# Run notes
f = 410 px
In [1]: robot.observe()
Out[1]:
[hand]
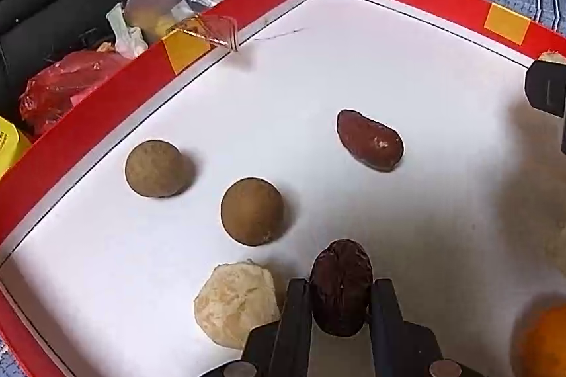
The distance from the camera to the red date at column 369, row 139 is 151 mm.
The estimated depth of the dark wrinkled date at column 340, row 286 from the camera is 114 mm.
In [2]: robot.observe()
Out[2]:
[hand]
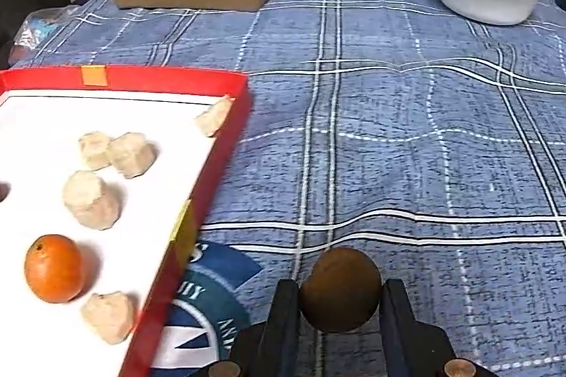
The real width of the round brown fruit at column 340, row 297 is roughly 23 mm.
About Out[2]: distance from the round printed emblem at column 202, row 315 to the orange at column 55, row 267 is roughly 75 mm
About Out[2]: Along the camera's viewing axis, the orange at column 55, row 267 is 155 mm out.
